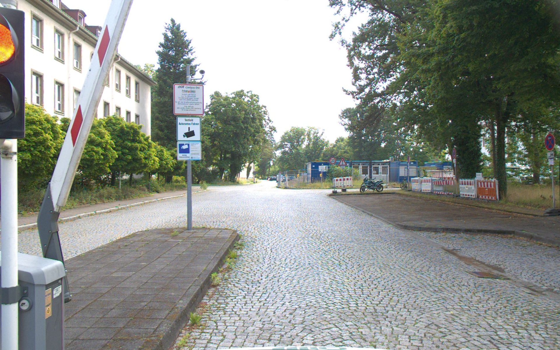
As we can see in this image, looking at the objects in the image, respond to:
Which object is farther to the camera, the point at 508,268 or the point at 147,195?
the point at 147,195

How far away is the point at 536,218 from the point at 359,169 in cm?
4233

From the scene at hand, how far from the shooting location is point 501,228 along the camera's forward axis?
13366 millimetres

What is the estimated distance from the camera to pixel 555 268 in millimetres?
8588

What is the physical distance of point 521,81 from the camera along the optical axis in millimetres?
17370

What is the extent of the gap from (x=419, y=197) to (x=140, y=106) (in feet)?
108

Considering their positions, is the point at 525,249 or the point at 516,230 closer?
the point at 525,249

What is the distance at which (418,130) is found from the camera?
1475 inches

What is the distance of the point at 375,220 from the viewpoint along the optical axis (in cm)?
1766

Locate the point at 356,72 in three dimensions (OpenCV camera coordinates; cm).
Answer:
(613, -809, 4009)

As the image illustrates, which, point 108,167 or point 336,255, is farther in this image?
point 108,167

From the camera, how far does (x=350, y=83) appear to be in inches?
1604

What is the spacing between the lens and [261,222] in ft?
51.9

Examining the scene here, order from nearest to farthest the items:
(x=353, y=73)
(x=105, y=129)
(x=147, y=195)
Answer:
(x=105, y=129), (x=147, y=195), (x=353, y=73)

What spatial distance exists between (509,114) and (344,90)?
2191 centimetres

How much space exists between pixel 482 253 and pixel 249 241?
17.3 ft

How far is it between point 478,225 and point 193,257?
9540mm

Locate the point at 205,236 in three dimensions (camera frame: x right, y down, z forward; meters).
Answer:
(-1.78, 1.38, 10.53)

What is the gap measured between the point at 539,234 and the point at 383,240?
387 cm

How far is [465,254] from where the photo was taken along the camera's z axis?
10.5 meters

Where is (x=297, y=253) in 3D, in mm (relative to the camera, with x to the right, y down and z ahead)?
(259, 1607, 9802)

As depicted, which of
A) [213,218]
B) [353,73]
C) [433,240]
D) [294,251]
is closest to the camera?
[294,251]

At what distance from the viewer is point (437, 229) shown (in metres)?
14.5
